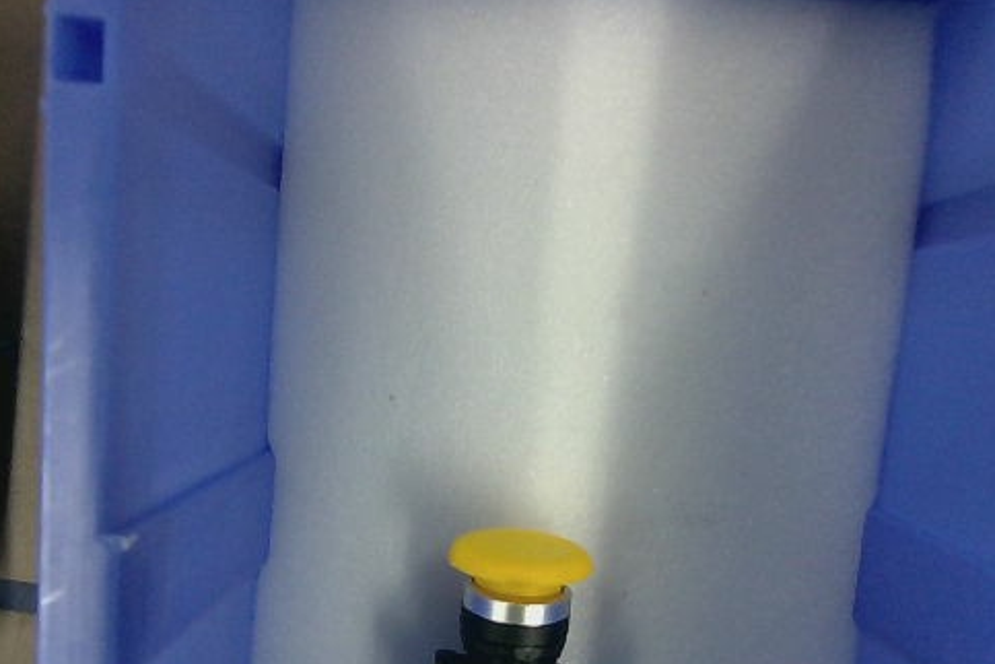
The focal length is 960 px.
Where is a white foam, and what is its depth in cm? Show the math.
Pixel: (600, 209)
Edge pixels: (272, 409), (879, 450)
Size in the image = √((879 − 272)² + (450 − 409)²) = 608 px
Actual size ≈ 17.1 cm
Distance from the camera = focal length × actual size ÷ size in the image = 960 × 17.1 ÷ 608 = 27.0 cm
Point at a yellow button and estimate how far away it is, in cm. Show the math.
Pixel: (513, 563)
Edge pixels: (452, 565), (592, 565)
Size in the image = 592 − 452 = 140 px
Actual size ≈ 3.8 cm
Distance from the camera = focal length × actual size ÷ size in the image = 960 × 3.8 ÷ 140 = 26.1 cm
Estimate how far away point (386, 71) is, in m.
0.259
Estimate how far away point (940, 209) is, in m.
0.249
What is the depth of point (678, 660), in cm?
27.9
